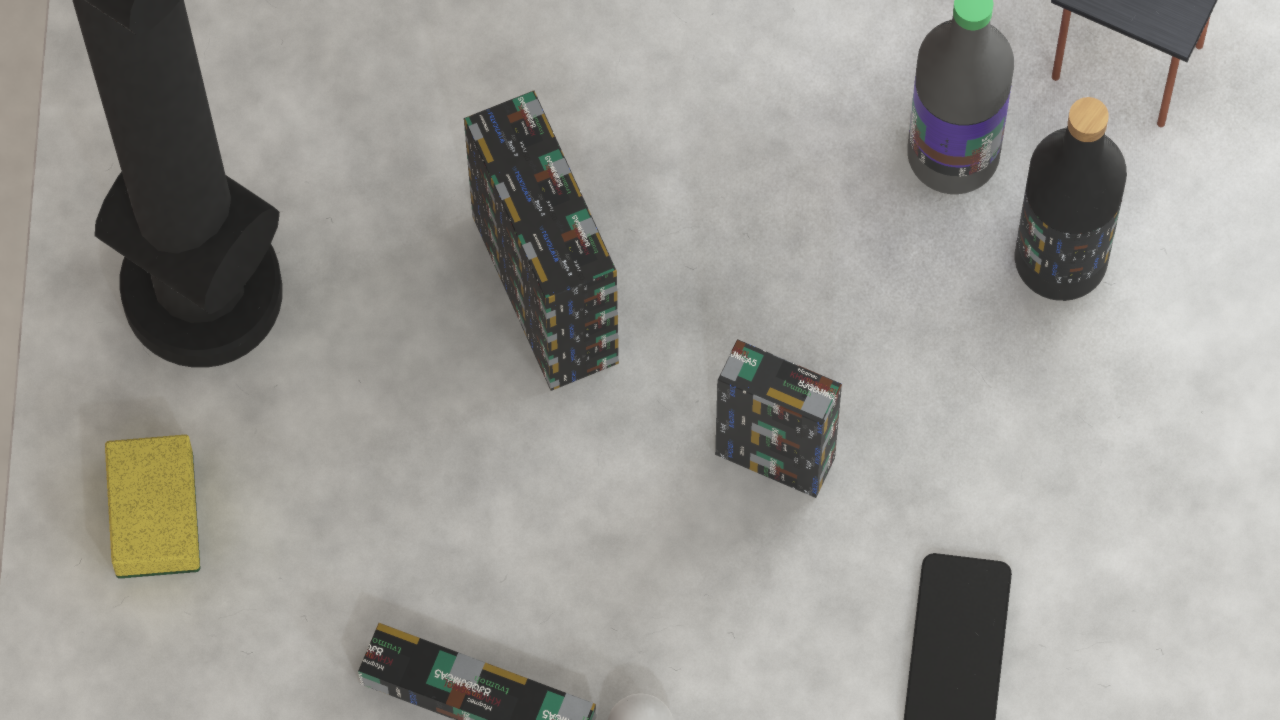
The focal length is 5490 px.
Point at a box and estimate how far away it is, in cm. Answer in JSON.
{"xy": [460, 683], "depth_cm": 427.8}
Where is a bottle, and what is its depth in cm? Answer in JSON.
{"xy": [1071, 206], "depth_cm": 424.2}
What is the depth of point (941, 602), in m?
4.331
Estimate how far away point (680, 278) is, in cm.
443.3
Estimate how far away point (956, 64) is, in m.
4.251
